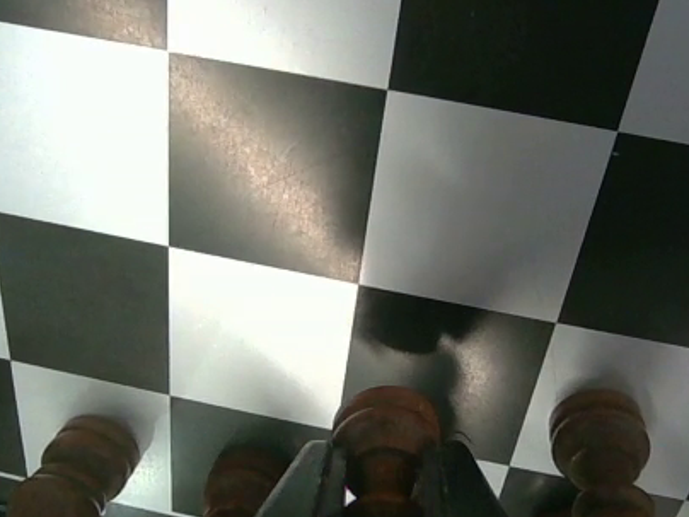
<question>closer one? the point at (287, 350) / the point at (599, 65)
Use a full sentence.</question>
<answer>Weighing the point at (287, 350) against the point at (599, 65) for camera distance, the nearer is the point at (599, 65).</answer>
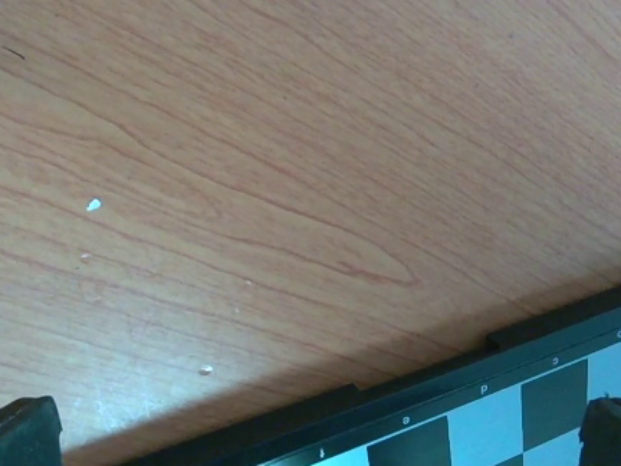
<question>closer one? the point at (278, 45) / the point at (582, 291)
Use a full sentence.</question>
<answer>Weighing the point at (278, 45) against the point at (582, 291) for camera distance, the nearer is the point at (278, 45).</answer>
